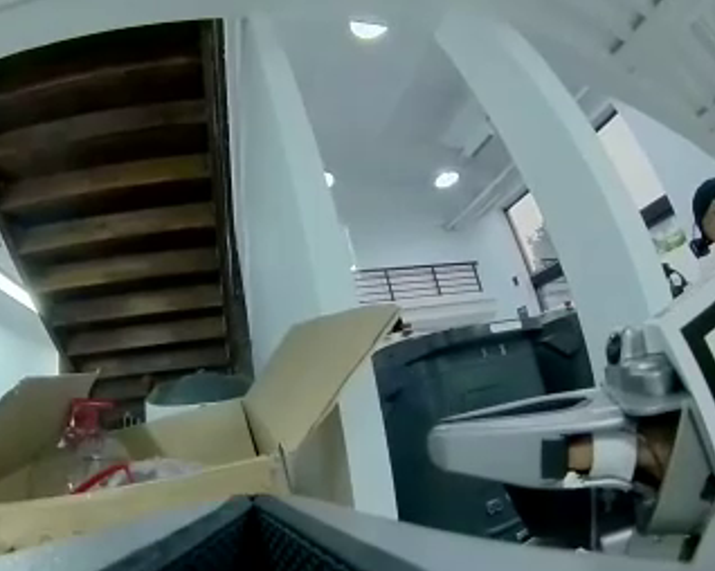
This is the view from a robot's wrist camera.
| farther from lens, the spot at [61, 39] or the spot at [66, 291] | the spot at [66, 291] |
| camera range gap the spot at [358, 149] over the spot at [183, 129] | 3.77m |
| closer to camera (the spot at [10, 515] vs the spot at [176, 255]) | the spot at [10, 515] |
